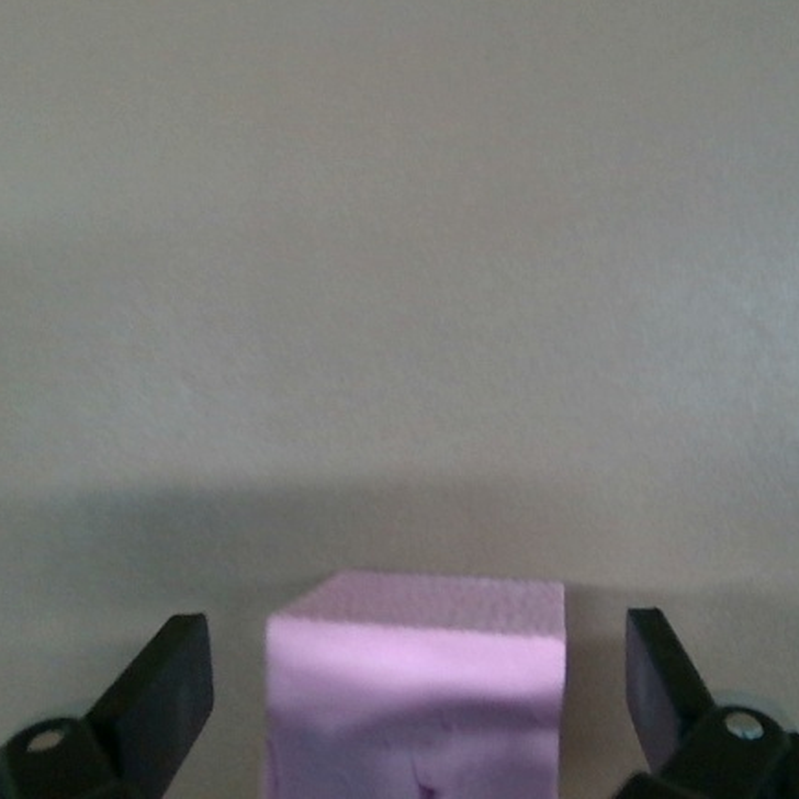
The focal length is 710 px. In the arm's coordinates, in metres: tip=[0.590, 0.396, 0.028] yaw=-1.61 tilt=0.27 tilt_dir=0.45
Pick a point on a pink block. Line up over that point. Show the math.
Pink block: at (414, 689)
Spot straight below the gripper: (420, 619)
Gap right in the image ≈ 0.005 m
Gap up in the image ≈ -0.004 m
Image right, in the arm's axes = (cos(yaw), sin(yaw)) = (cos(-1.61), sin(-1.61)) = (-0.039, -0.999)
Image up, in the arm's axes = (-sin(yaw), cos(yaw)) = (0.999, -0.039)
Move = gap right * image right + gap up * image up = 0.005 * (-0.039, -0.999) + (-0.004) * (0.999, -0.039) = (-0.004, -0.005) m
Goal = tip + move = (0.590, 0.396) + (-0.004, -0.005) = (0.586, 0.391) m
Length of the move = sqrt((-0.004)^2 + (-0.005)^2) = 0.006 m
Lined up before the move (within 0.02 m)? 0.006 < 0.02, so yes
